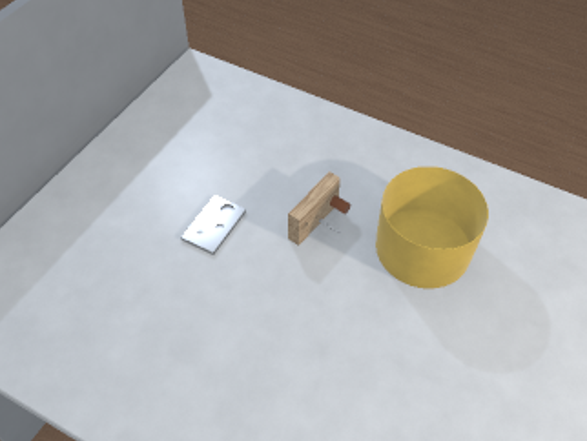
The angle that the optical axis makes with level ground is 53°.
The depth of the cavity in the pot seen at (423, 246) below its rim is 4.5 inches.
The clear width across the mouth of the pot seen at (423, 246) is 6.7 inches.
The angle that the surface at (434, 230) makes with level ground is 0°.
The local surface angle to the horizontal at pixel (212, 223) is 2°.
